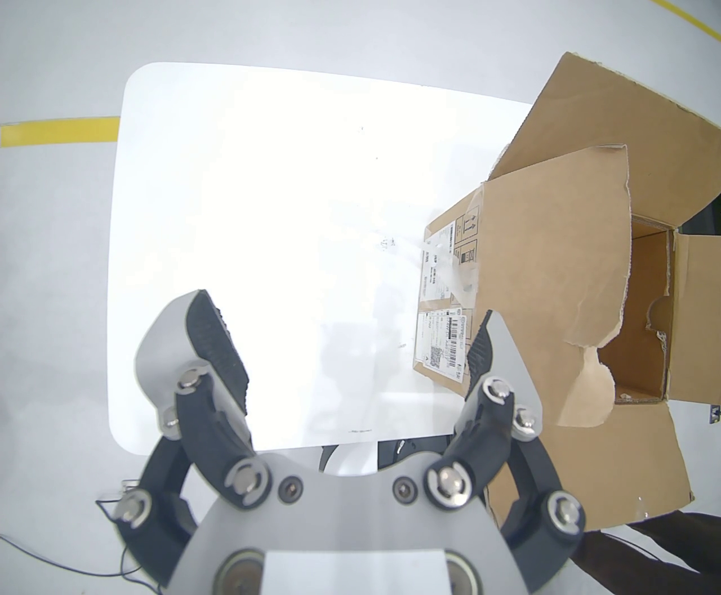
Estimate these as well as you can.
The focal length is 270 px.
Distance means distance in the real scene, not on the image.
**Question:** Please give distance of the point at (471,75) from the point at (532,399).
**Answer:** 1612 mm

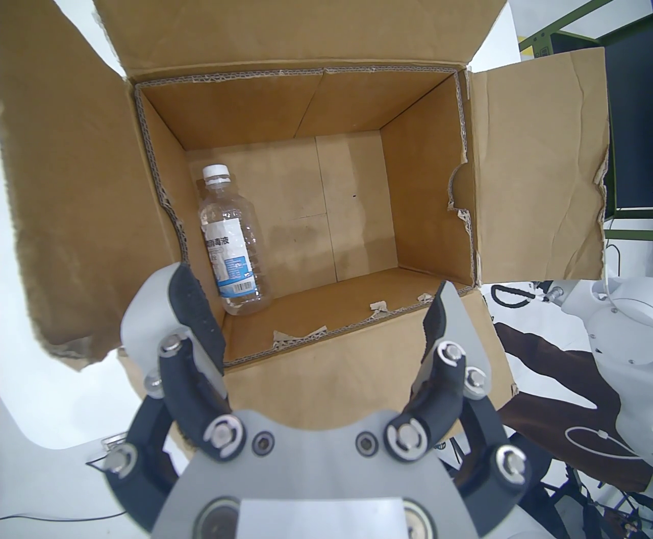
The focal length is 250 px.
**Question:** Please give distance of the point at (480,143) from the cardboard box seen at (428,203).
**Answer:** 89 mm

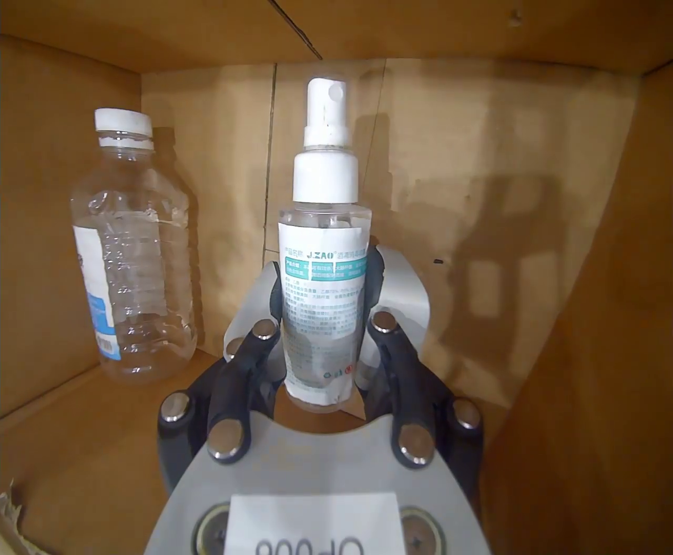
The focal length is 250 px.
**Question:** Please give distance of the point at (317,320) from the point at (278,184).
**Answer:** 93 mm

